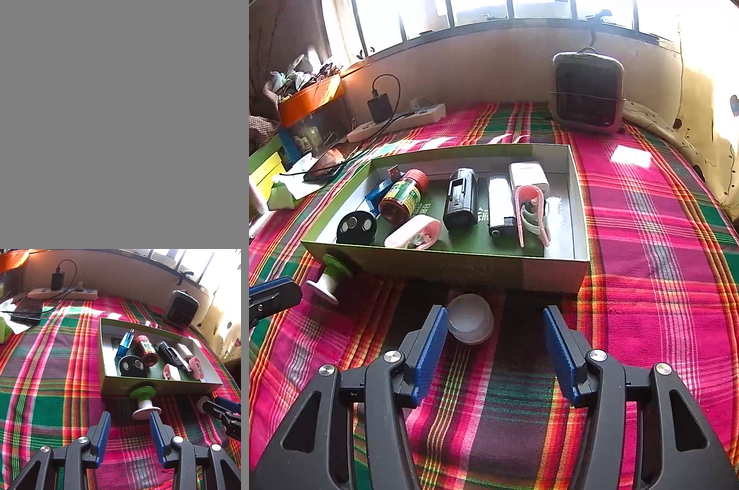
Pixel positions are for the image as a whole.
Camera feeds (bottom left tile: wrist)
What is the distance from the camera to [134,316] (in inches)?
15.04

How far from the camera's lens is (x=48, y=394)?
14.1 centimetres

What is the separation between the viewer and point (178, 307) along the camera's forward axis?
38.2cm

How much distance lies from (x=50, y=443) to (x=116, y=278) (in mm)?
580

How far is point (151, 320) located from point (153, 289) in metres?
0.23

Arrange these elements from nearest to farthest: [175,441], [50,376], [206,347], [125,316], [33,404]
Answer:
[175,441], [33,404], [50,376], [125,316], [206,347]

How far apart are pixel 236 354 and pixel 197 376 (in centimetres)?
51.9

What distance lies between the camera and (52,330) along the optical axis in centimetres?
22.5

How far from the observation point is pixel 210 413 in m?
0.16

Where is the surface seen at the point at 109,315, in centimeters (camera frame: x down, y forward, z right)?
(-14.6, 32.8, -3.0)

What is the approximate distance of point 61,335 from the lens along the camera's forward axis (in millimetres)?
220

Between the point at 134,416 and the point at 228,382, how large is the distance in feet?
1.16

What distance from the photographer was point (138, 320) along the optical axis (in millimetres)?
362

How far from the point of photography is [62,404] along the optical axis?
138 mm

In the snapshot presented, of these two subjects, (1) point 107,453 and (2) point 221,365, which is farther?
(2) point 221,365

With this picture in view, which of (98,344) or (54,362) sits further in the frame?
(98,344)

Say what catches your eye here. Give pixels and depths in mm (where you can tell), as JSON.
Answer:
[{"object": "white power strip", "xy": [62, 293], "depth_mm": 347}, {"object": "dark phone", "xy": [27, 308]}]

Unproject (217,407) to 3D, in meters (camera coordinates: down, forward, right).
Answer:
(0.056, 0.153, 0.150)
